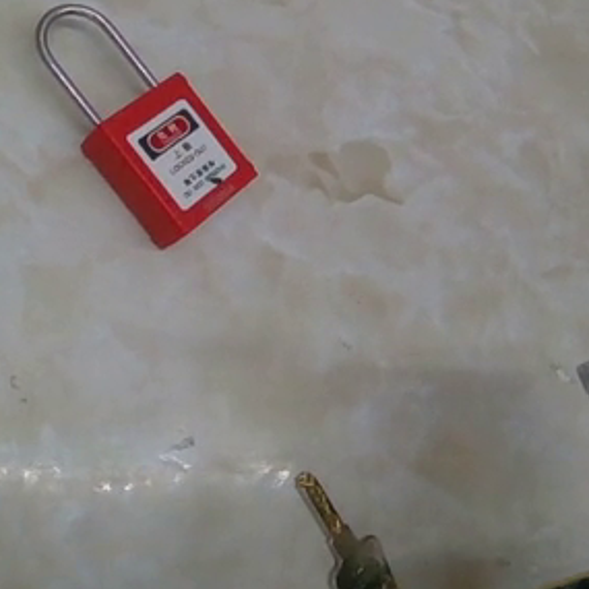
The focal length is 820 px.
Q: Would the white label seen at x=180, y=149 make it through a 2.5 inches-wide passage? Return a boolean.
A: True
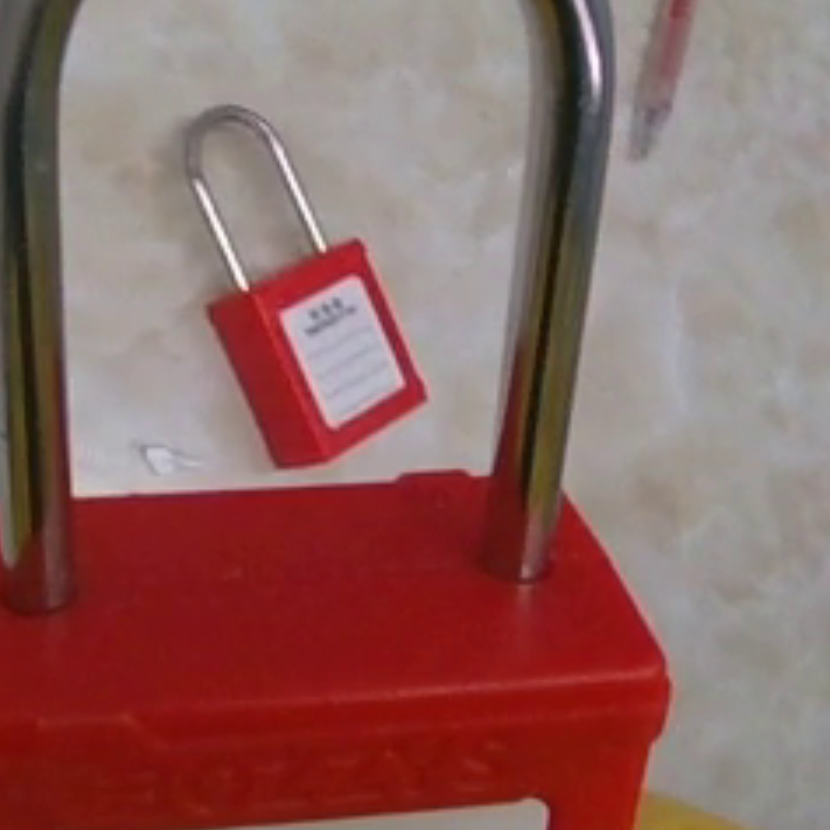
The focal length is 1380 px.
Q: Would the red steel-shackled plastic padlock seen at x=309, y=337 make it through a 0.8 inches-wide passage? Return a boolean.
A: False
